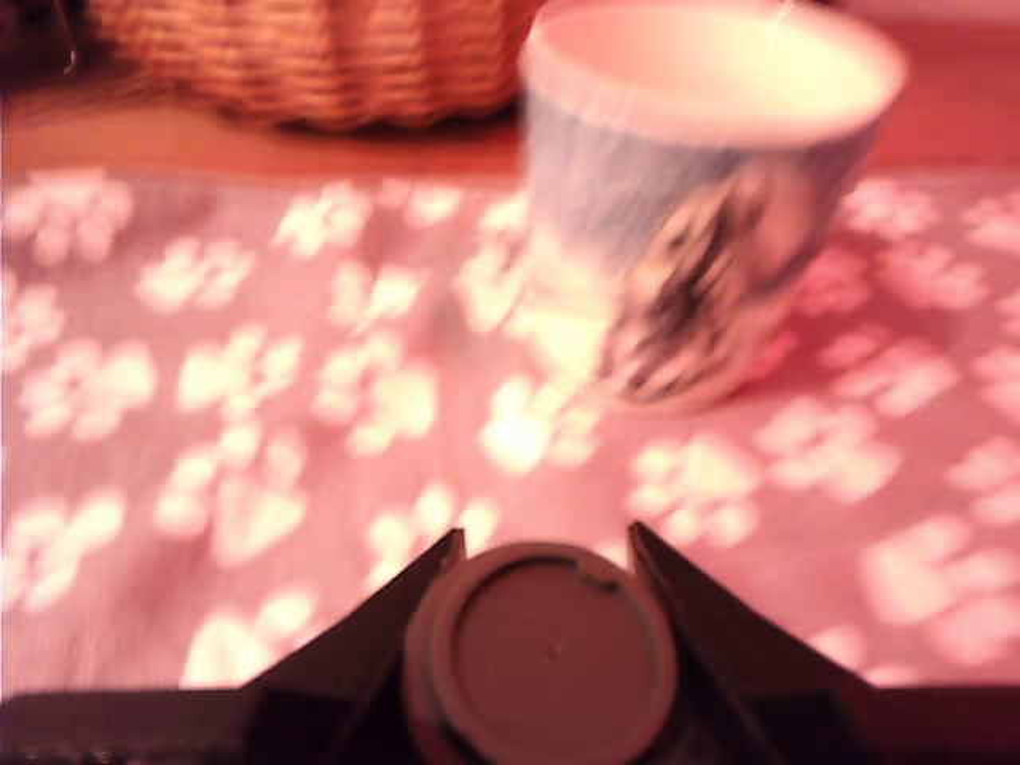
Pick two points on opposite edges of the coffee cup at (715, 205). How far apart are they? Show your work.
True span ≈ 7.1 cm
Opposite edges: (529, 205), (837, 205)
Span in pixels = 837 - 529 = 308 px
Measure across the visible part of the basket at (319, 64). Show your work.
True span ≈ 15.0 cm
Opposite edges: (134, 65), (515, 65)
Span in pixels = 515 - 134 = 381 px
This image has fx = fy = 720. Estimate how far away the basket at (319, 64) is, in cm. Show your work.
Distance = focal length * true span / span in pixels = 720 * 15.0 / 381 = 28.3 cm
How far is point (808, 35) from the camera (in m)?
0.183
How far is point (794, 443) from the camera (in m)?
0.203
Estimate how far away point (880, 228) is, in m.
0.289
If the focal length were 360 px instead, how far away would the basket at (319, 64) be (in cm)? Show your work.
Distance = focal length * true span / span in pixels = 360 * 15.0 / 381 = 14.2 cm
